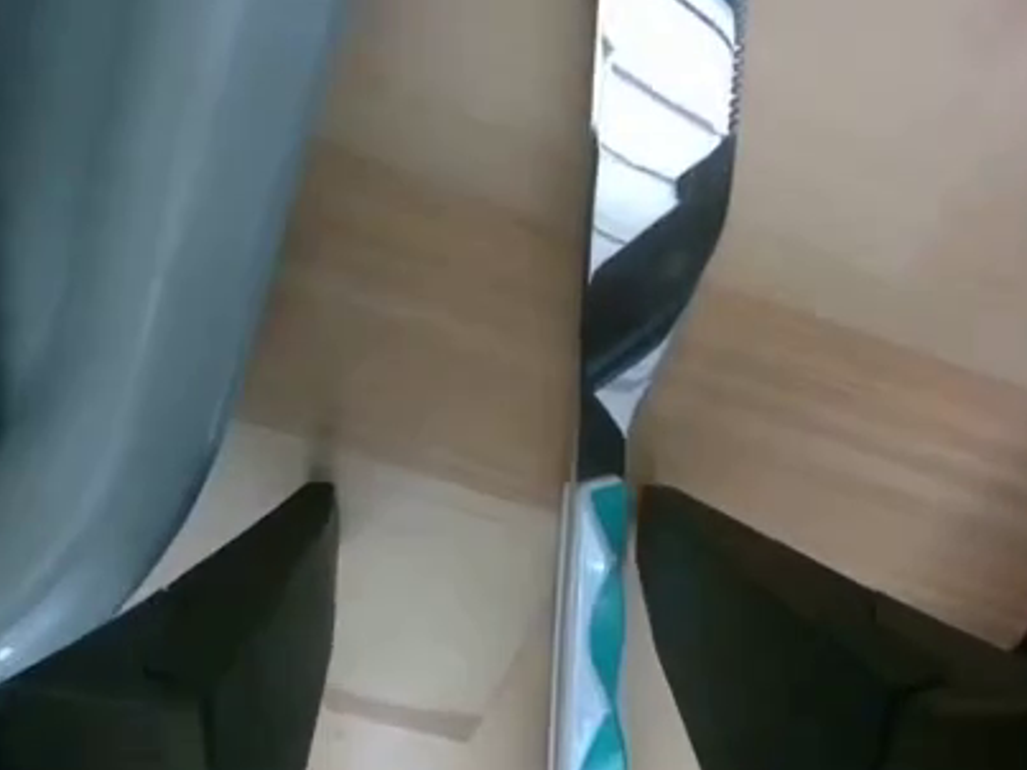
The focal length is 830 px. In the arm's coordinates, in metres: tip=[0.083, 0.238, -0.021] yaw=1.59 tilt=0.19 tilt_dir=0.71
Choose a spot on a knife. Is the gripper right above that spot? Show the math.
Knife: pixel (615, 546)
Going straight down, the gripper lands at: (490, 515)
Error right in the image ≈ 0.013 m
Error up in the image ≈ 0.003 m
Image right, in the arm's axes = (cos(yaw), sin(yaw)) = (cos(1.59), sin(1.59)) = (-0.019, 1.000)
Image up, in the arm's axes = (-sin(yaw), cos(yaw)) = (-1.000, -0.019)
Move = error right × image right + error up × image up = 0.013 × (-0.019, 1.000) + 0.003 × (-1.000, -0.019) = (-0.003, 0.013) m
New position = tip + move = (0.083, 0.238) + (-0.003, 0.013) = (0.080, 0.251) m
Length of the move = √((-0.003)² + 0.013²) = 0.013 m
Lined up (within 0.02 m)? 0.013 < 0.02, so yes
